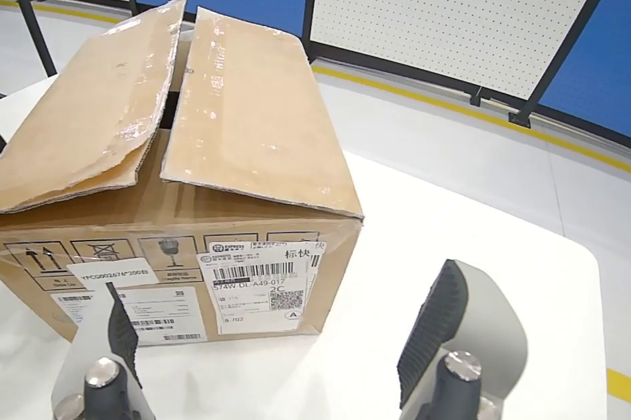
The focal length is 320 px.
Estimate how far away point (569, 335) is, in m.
0.349
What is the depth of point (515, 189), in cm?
148.8
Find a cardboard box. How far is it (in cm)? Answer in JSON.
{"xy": [223, 225], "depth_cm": 19.3}
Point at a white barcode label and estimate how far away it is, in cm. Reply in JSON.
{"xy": [259, 283], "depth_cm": 24.6}
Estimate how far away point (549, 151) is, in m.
1.725
